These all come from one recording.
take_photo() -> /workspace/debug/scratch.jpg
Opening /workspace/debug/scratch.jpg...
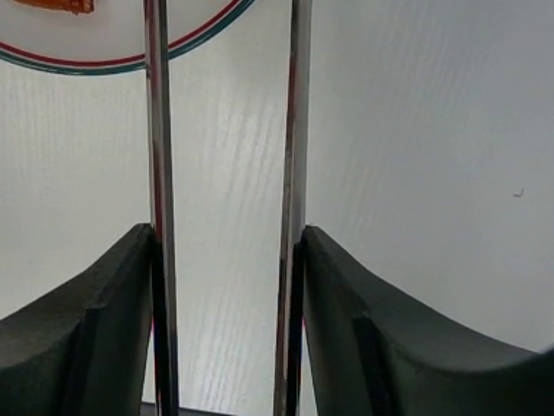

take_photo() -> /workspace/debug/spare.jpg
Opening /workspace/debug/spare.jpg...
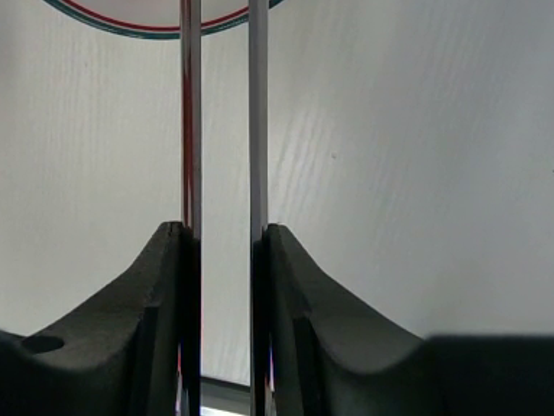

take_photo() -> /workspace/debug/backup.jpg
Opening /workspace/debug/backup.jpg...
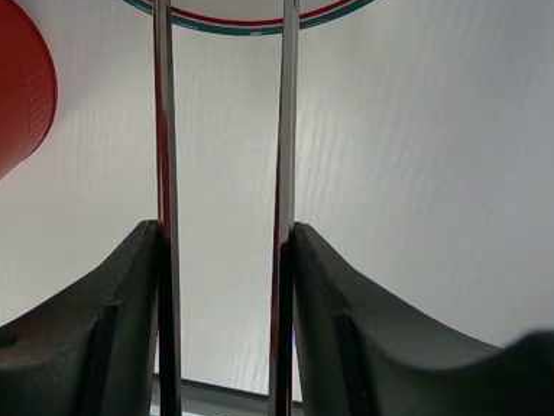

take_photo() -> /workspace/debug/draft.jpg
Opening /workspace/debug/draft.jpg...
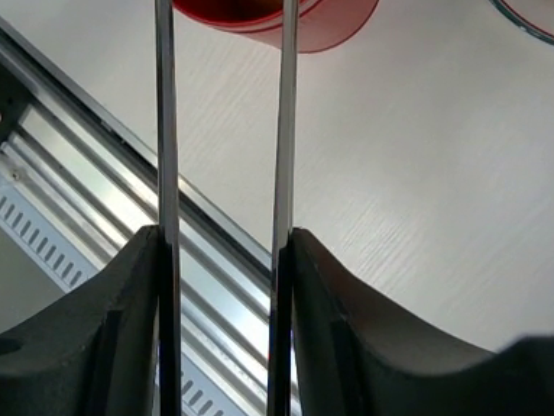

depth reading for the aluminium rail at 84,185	468 millimetres.
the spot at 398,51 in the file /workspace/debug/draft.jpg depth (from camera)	382 millimetres.
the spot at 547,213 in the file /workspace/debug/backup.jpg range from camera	293 millimetres.
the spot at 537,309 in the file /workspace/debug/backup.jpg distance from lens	320 millimetres.
